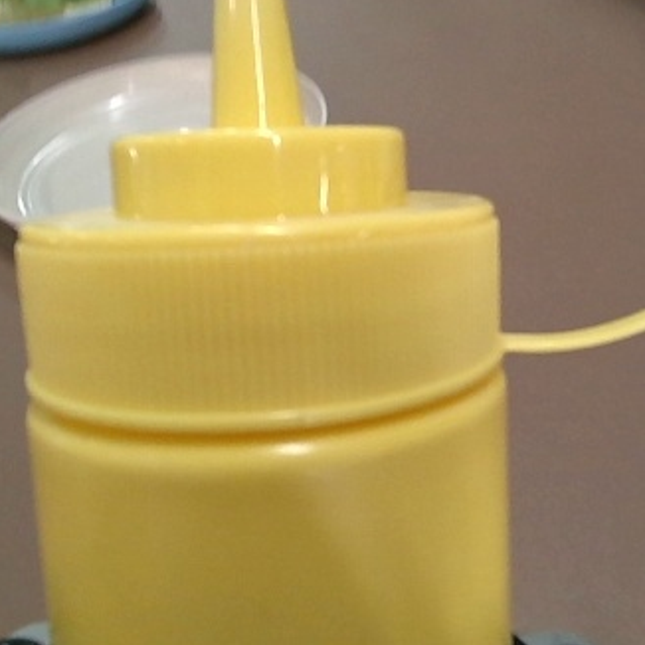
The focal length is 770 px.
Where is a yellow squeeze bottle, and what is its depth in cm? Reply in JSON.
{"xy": [268, 414], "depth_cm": 6.9}
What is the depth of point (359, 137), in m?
0.077
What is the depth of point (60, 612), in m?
0.083
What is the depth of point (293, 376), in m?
0.069
